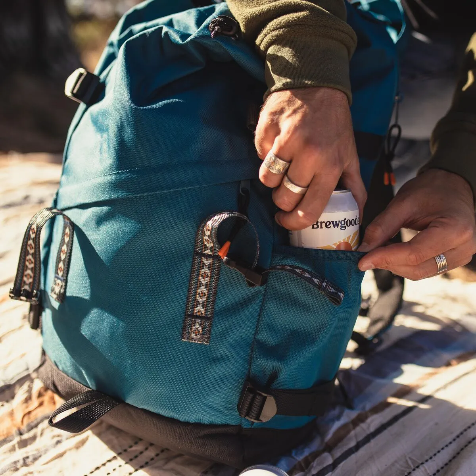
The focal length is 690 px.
(1) How much distance lies between the black plastic buckle at pixel (247,272) and the beer can at pixel (332,226), point to point, in centimetres? A rough figure will do. Write numbers in words.
Solution: Nine centimetres.
